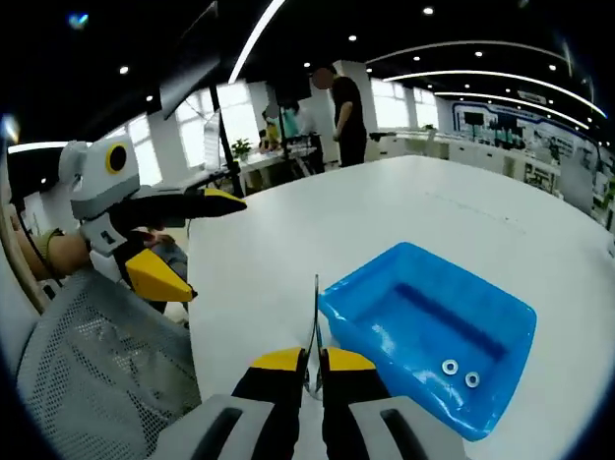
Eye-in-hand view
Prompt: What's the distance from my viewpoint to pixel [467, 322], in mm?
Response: About 140 mm.

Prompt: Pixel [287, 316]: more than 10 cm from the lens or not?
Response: Yes.

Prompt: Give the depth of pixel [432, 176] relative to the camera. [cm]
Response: About 60.0 cm.

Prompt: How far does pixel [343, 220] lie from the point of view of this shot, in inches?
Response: About 15.7 in.

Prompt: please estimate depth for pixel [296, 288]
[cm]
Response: About 25.2 cm.

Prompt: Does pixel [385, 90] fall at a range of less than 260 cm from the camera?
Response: No.

